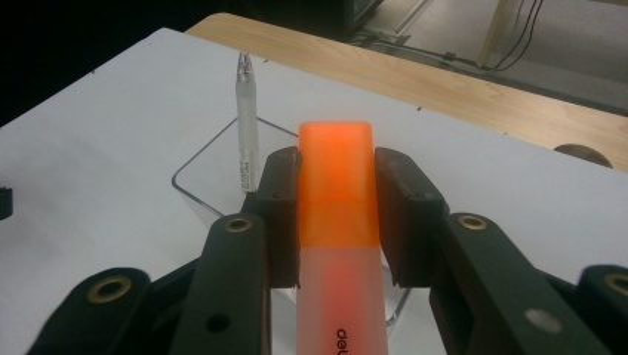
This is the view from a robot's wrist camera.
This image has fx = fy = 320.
[INFO] camera depth of point (179, 53): 42.7 cm
[INFO] point (354, 95) camera depth: 35.0 cm
[INFO] lens-to-point (328, 292) distance: 8.7 cm
[INFO] distance point (616, 138) to point (188, 157): 41.8 cm
[INFO] distance from camera to point (616, 138): 31.1 cm
[INFO] range point (354, 95) to point (179, 53): 24.8 cm
[INFO] farthest of point (40, 150) and point (526, 195): point (40, 150)
